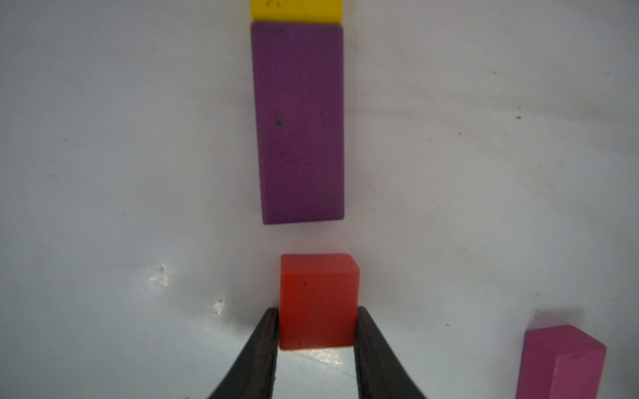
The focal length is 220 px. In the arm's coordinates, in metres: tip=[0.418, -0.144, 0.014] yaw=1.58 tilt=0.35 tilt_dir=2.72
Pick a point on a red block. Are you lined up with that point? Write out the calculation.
Red block: pixel (320, 279)
Going straight down, the gripper lands at: (316, 320)
Offset right in the image ≈ -0.001 m
Offset up in the image ≈ 0.024 m
Image right, in the arm's axes = (cos(yaw), sin(yaw)) = (cos(1.58), sin(1.58)) = (-0.009, 1.000)
Image up, in the arm's axes = (-sin(yaw), cos(yaw)) = (-1.000, -0.009)
Move = offset right × image right + offset up × image up = -0.001 × (-0.009, 1.000) + 0.024 × (-1.000, -0.009) = (-0.024, -0.001) m
Goal = tip + move = (0.418, -0.144) + (-0.024, -0.001) = (0.394, -0.145) m
Length of the move = √((-0.024)² + (-0.001)²) = 0.024 m
Lined up (within 0.02 m)? 0.024 ≥ 0.02, so no
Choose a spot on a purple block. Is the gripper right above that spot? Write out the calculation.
Purple block: pixel (298, 52)
Going straight down, the gripper lands at: (316, 320)
Offset right in the image ≈ -0.007 m
Offset up in the image ≈ 0.094 m
Image right, in the arm's axes = (cos(yaw), sin(yaw)) = (cos(1.58), sin(1.58)) = (-0.009, 1.000)
Image up, in the arm's axes = (-sin(yaw), cos(yaw)) = (-1.000, -0.009)
Move = offset right × image right + offset up × image up = -0.007 × (-0.009, 1.000) + 0.094 × (-1.000, -0.009) = (-0.094, -0.008) m
Goal = tip + move = (0.418, -0.144) + (-0.094, -0.008) = (0.324, -0.152) m
Length of the move = √((-0.094)² + (-0.008)²) = 0.094 m
Lined up (within 0.02 m)? 0.094 ≥ 0.02, so no
